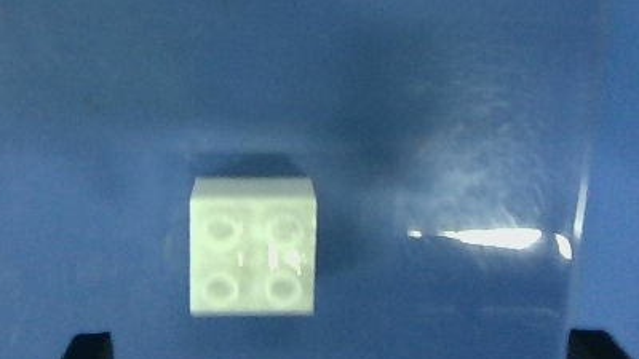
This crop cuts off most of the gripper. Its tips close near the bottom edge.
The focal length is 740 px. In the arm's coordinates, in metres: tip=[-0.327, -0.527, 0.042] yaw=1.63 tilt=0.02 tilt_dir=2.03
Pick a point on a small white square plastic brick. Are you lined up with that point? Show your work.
Small white square plastic brick: pixel (251, 225)
Where the gripper would land: (325, 254)
Error right in the picture ≈ -0.020 m
Error up in the picture ≈ 0.016 m
Picture right, in the arm's axes = (cos(yaw), sin(yaw)) = (cos(1.63), sin(1.63)) = (-0.059, 0.998)
Picture up, in the arm's axes = (-sin(yaw), cos(yaw)) = (-0.998, -0.059)
Move = error right × picture right + error up × picture up = -0.020 × (-0.059, 0.998) + 0.016 × (-0.998, -0.059) = (-0.015, -0.021) m
New position = tip + move = (-0.327, -0.527) + (-0.015, -0.021) = (-0.342, -0.548) m
Distance to move = √((-0.015)² + (-0.021)²) = 0.026 m
Lined up (within 0.02 m)? 0.026 ≥ 0.02, so no
